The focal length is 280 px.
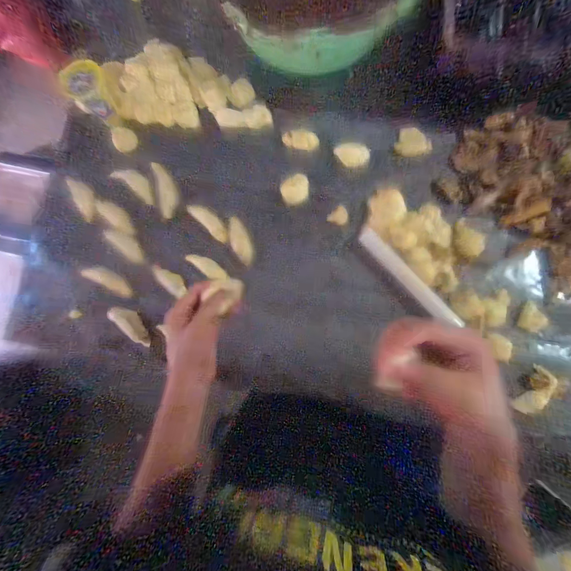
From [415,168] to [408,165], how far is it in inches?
0.54

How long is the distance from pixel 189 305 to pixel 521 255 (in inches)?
20.07

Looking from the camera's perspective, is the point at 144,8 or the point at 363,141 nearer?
the point at 363,141

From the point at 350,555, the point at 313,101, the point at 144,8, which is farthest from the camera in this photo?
the point at 144,8

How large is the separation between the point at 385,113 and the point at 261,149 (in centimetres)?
22.8

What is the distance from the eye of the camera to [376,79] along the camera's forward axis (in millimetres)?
470

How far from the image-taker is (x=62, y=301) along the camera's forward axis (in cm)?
54.9

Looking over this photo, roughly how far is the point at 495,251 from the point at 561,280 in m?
0.111

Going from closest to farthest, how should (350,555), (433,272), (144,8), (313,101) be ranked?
(350,555) → (433,272) → (313,101) → (144,8)

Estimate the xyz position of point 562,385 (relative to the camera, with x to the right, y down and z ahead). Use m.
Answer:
(0.411, 0.148, 0.414)

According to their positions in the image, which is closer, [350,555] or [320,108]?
[350,555]

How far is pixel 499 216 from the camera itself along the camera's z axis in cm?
44.6

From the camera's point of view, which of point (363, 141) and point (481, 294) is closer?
point (481, 294)

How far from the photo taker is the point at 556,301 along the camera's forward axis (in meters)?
0.445

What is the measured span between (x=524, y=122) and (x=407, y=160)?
6.87 inches

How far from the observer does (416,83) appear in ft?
1.508

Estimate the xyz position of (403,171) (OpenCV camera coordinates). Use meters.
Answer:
(0.208, -0.202, 0.491)

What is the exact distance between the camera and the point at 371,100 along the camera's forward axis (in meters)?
0.485

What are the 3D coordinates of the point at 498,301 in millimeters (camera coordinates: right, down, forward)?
(336, 24, 438)

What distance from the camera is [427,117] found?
1.547ft

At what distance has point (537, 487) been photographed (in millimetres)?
537

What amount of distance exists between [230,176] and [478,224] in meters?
0.431

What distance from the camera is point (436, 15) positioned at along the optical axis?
42.9 cm
